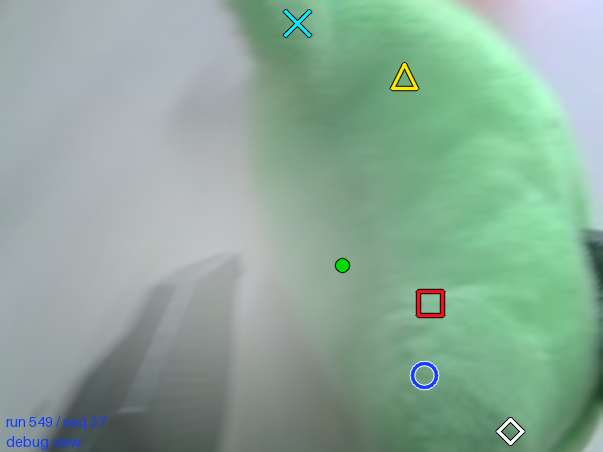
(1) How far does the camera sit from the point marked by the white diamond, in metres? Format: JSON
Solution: {"value_m": 0.063}
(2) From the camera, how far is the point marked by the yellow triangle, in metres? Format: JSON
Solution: {"value_m": 0.088}
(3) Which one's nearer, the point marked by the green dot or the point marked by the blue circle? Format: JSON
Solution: {"value": "point marked by the blue circle"}
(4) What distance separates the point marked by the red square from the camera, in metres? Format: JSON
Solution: {"value_m": 0.070}
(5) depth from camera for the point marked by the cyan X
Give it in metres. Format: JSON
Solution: {"value_m": 0.086}
